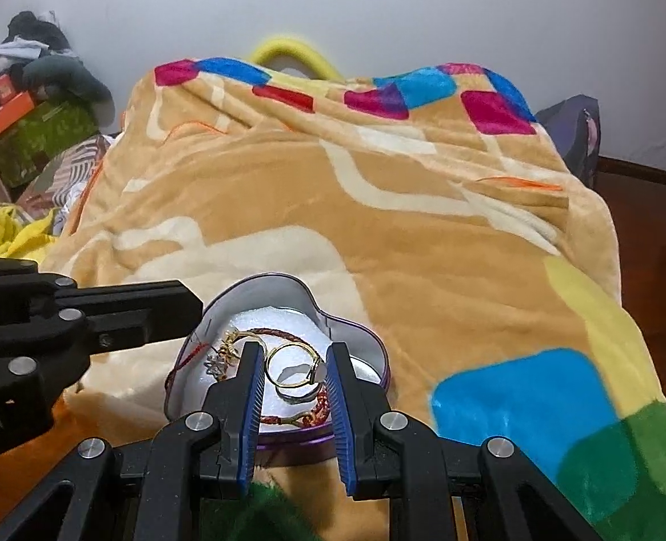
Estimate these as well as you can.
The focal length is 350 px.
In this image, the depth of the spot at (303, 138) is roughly 319 mm.
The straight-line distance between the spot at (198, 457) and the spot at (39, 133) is 1716 mm.
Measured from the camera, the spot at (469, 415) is 153 mm away.
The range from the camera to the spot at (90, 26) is 1038 mm.
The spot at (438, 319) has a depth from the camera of 193 mm.
